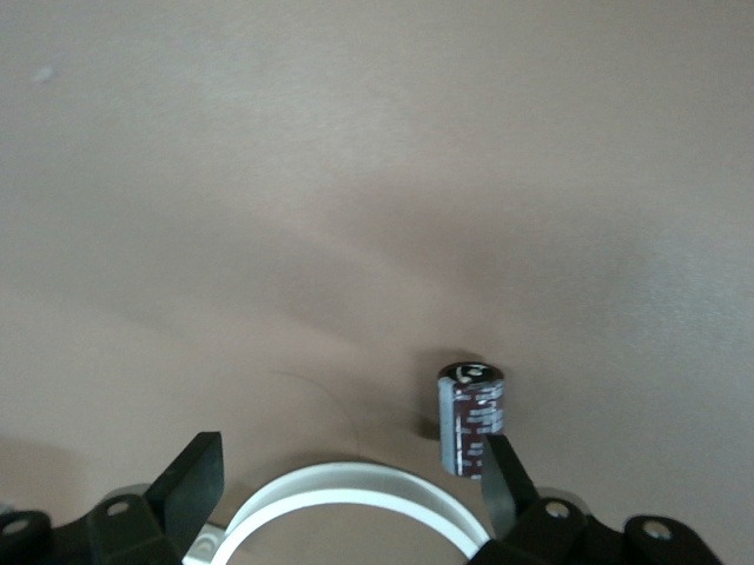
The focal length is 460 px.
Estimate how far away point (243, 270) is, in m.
0.22
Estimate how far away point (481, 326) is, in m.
0.22
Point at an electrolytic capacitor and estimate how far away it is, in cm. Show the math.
Pixel: (473, 387)
Edge pixels: (471, 363), (471, 477)
Size in pixels = 477 - 363 = 114 px
True size ≈ 5.2 cm
Depth = focal length · true size / size in pixels = 460 · 5.2 / 114 = 21.0 cm
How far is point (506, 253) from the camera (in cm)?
21.0
